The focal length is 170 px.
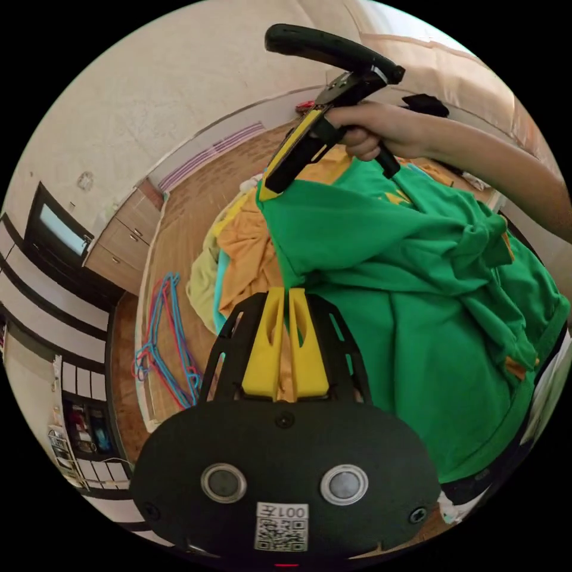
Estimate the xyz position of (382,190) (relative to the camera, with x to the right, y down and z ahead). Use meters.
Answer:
(0.193, -0.204, 0.281)

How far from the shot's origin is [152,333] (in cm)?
40.8

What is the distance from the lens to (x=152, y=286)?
0.547m

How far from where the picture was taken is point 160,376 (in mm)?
315

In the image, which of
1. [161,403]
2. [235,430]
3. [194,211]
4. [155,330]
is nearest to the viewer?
[235,430]

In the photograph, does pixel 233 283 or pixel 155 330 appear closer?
pixel 233 283

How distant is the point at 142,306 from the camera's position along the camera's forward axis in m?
0.523

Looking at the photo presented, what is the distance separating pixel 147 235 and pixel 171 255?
43.06 inches

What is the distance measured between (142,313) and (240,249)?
0.519 m

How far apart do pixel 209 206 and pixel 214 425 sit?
85.0 centimetres

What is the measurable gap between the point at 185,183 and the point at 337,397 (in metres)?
1.790

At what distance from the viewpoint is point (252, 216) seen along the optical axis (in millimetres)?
370

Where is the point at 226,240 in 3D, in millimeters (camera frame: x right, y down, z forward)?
(-146, -114, 365)

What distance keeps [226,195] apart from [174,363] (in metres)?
0.695

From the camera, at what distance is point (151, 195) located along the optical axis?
3.466 ft

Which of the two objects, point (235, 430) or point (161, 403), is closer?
point (235, 430)

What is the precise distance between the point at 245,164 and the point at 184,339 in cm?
98.9

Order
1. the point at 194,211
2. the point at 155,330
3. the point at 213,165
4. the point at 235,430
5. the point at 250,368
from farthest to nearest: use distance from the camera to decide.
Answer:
the point at 213,165 → the point at 194,211 → the point at 155,330 → the point at 250,368 → the point at 235,430

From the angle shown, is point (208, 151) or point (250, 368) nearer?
point (250, 368)

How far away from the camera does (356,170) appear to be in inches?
13.01

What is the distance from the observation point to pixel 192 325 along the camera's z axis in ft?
1.235

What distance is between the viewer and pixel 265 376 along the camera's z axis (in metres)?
0.066

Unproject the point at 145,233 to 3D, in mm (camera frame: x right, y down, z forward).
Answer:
(-1348, -524, 1170)
